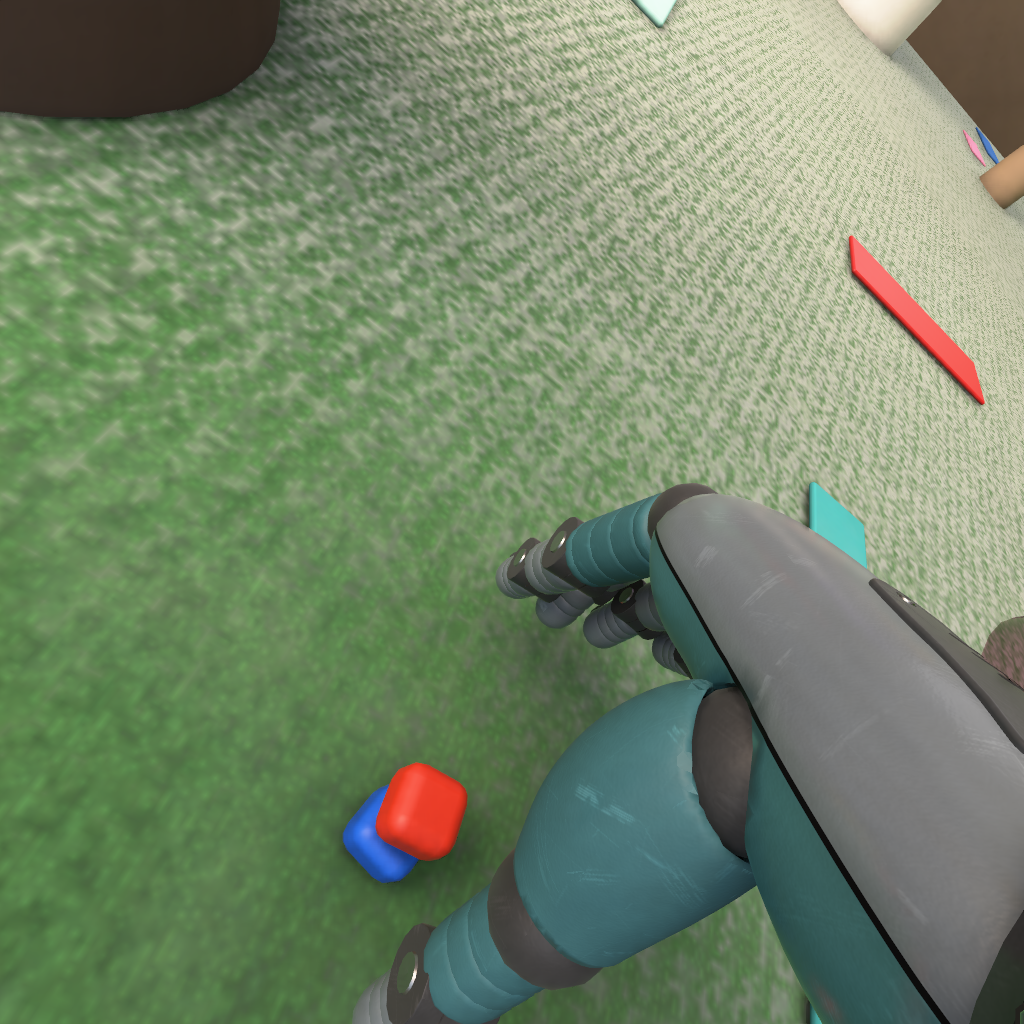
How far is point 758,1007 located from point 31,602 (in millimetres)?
263

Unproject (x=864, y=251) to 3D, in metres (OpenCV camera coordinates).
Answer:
(0.375, -0.277, 0.753)

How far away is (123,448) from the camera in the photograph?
8.04 inches

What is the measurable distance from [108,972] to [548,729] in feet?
0.46

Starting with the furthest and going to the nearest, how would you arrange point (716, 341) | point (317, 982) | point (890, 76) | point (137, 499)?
point (890, 76) → point (716, 341) → point (137, 499) → point (317, 982)

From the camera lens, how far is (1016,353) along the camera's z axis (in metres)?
1.01

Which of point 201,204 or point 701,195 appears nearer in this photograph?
point 201,204

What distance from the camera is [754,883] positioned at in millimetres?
94

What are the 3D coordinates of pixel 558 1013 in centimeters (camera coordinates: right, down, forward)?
(1.3, 14.5, 20.4)

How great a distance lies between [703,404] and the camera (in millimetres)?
415

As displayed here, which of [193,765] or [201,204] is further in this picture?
[201,204]

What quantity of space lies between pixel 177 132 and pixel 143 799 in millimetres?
240

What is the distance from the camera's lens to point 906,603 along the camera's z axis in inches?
4.04

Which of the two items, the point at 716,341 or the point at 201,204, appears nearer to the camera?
the point at 201,204

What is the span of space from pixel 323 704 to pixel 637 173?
45.3 cm

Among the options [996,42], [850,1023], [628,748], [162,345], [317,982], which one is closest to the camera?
[850,1023]

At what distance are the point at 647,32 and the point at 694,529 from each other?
0.73m

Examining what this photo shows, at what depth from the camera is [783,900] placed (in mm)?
77

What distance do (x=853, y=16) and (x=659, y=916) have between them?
2.10 m

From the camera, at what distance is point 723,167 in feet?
2.06

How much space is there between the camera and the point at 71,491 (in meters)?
0.19

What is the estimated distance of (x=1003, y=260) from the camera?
52.72 inches

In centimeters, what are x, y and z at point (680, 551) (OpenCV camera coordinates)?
(2.9, 0.7, 12.1)
